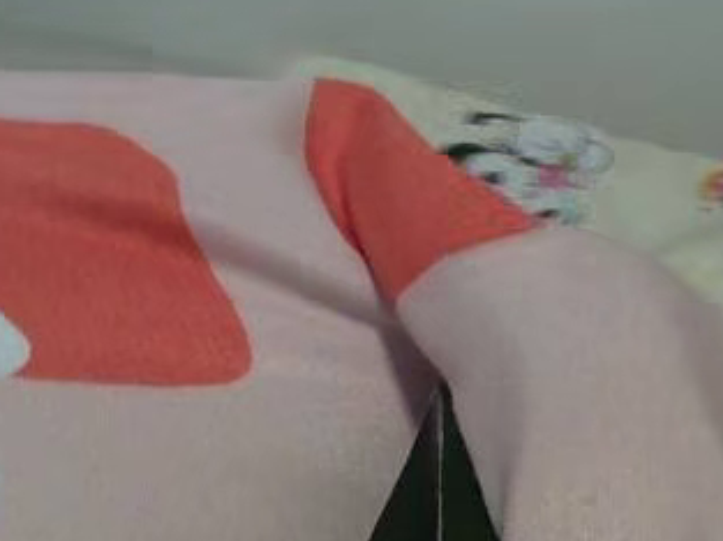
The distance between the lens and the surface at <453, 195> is 10.9 cm.
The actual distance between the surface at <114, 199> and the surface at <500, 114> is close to 80.2 cm.
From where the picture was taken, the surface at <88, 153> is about 13.7 cm away.
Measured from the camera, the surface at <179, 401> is 10.8 cm away.
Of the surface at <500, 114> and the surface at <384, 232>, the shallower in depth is the surface at <384, 232>.
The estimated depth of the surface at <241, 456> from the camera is 10.2 cm.
